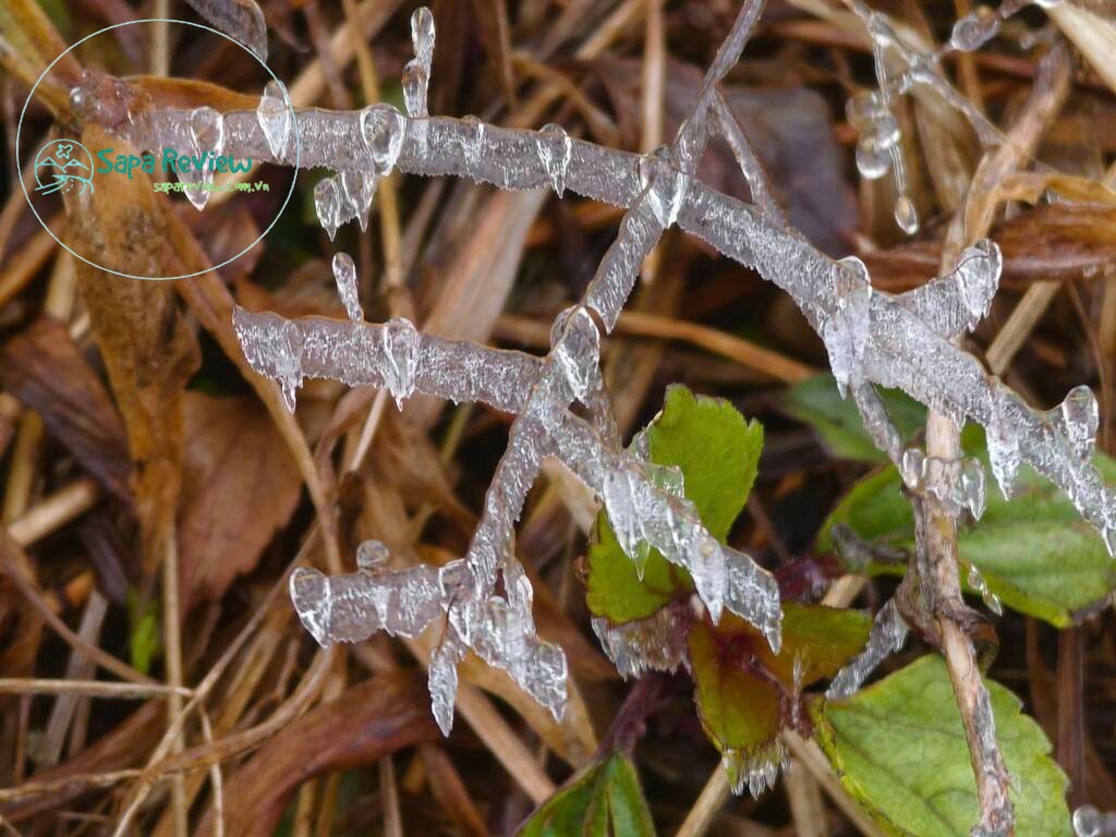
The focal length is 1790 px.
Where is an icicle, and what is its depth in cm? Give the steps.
Position in the image: (202, 153)
Edge pixels: (194, 207), (209, 107)
Size in pixels = √((209 − 194)² + (207 − 107)²) = 101 px
Physical size ≈ 1.4 cm
Depth = focal length × physical size ÷ size in pixels = 1790 × 1.4 ÷ 101 = 24.8 cm
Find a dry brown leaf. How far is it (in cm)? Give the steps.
Position in the image: (137, 332)
Edge pixels: (100, 129), (150, 577)
Size in pixels = √((150 − 100)² + (577 − 129)²) = 451 px
Physical size ≈ 6.6 cm
Depth = focal length × physical size ÷ size in pixels = 1790 × 6.6 ÷ 451 = 26.2 cm
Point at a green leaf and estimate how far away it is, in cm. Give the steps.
Position in the image: (705, 484)
Edge pixels: (611, 620), (732, 407)
Size in pixels = √((732 − 611)² + (620 − 407)²) = 245 px
Physical size ≈ 3.3 cm
Depth = focal length × physical size ÷ size in pixels = 1790 × 3.3 ÷ 245 = 24.1 cm
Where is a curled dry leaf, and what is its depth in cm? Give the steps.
Position in the image: (230, 493)
Edge pixels: (215, 597), (243, 399)
Size in pixels = √((243 − 215)² + (597 − 399)²) = 200 px
Physical size ≈ 3.1 cm
Depth = focal length × physical size ÷ size in pixels = 1790 × 3.1 ÷ 200 = 27.7 cm
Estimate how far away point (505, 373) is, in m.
0.220
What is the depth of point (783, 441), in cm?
28.1
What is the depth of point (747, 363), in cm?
28.2
